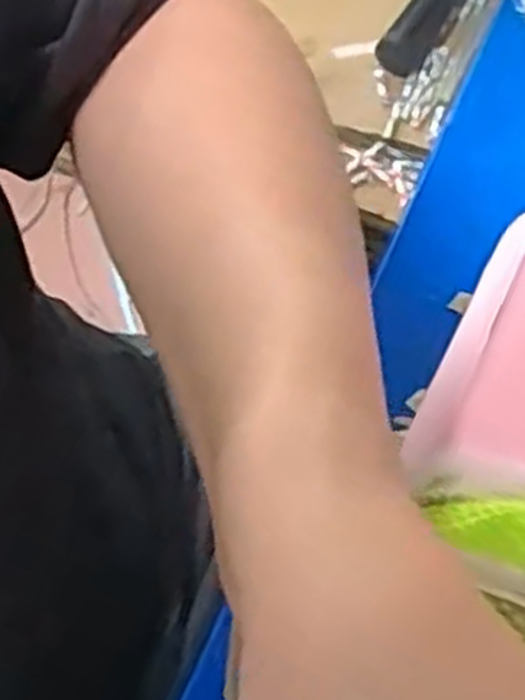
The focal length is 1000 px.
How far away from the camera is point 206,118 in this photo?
292 millimetres

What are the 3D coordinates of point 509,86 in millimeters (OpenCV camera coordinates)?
(135, -145, 530)

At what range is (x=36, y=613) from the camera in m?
0.40

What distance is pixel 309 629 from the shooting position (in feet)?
0.60

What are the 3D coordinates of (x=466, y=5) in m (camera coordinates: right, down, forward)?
(0.123, -0.209, 0.582)

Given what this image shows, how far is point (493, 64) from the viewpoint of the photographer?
0.54 metres

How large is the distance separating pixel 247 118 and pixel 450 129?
268mm

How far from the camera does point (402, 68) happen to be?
55.4cm

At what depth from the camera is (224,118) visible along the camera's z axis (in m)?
0.29

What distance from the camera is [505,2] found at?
1.791ft

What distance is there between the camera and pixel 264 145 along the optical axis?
0.28 meters

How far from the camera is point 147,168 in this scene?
0.923 feet

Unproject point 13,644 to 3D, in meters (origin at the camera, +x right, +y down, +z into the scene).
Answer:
(-0.092, 0.108, 0.395)

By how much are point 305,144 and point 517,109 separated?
26.9 centimetres
